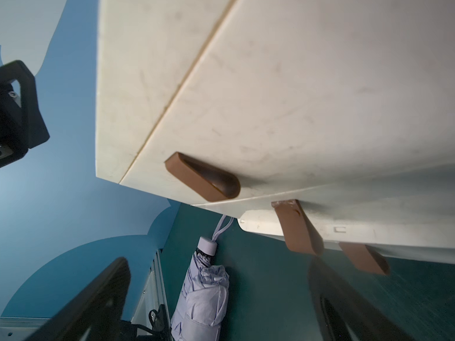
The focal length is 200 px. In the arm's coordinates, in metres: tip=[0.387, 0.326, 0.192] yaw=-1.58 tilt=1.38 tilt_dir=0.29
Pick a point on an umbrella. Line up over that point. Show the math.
Umbrella: pixel (200, 311)
Spot straight below the gripper: (390, 313)
Gap right in the image ~ -0.241 m
Gap up in the image ~ 0.025 m
Image right, in the arm's axes = (cos(yaw), sin(yaw)) = (cos(-1.58), sin(-1.58)) = (-0.009, -1.000)
Image up, in the arm's axes = (-sin(yaw), cos(yaw)) = (1.000, -0.009)
Move = gap right * image right + gap up * image up = -0.241 * (-0.009, -1.000) + 0.025 * (1.000, -0.009) = (0.027, 0.241) m
Target = tip + move = (0.387, 0.326) + (0.027, 0.241) = (0.414, 0.567) m
Distance to move = sqrt(0.027**2 + 0.241**2) = 0.243 m
Already lined up (within 0.02 m)? 0.243 >= 0.02, so no
